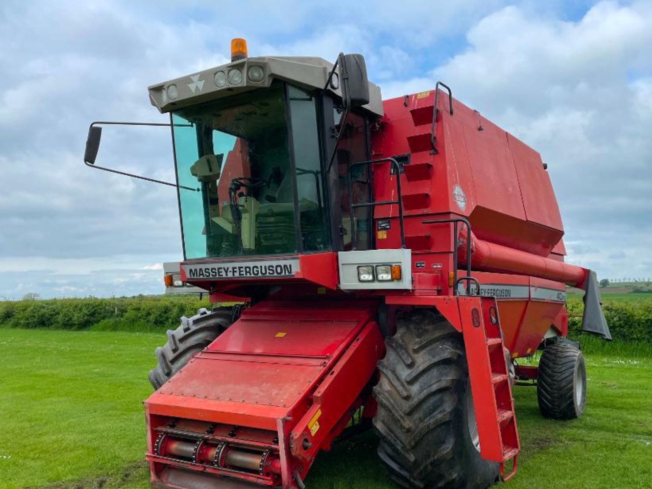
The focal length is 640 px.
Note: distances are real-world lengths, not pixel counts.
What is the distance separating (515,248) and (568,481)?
9.60 feet

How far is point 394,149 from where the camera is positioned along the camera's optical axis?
5.95m

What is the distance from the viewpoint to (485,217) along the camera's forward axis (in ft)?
21.0

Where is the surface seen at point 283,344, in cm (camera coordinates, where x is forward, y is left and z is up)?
(527, 35, -82)

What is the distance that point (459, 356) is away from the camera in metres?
4.73

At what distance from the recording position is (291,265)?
4.95 m

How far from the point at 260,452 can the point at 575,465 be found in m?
3.05

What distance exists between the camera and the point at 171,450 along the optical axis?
478 centimetres

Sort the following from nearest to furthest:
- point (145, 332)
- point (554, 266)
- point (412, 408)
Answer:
point (412, 408) < point (554, 266) < point (145, 332)

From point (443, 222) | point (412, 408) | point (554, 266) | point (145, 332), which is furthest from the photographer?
point (145, 332)

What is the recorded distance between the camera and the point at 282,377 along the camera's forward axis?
4749 mm

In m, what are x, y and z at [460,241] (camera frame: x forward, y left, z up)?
(5.61, -1.19, 0.02)

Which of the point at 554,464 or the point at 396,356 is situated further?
the point at 554,464

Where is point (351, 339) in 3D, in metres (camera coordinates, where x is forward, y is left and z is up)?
(5.11, -0.21, -0.76)

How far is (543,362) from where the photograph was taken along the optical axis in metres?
8.18

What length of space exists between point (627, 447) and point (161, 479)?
178 inches

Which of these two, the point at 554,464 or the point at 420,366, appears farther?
the point at 554,464

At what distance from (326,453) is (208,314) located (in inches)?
74.4

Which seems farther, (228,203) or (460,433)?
(228,203)

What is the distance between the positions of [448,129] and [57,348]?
60.1ft

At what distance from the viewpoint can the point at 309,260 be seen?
16.3 feet

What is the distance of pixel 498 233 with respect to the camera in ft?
22.4

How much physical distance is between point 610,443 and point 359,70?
4.71 meters
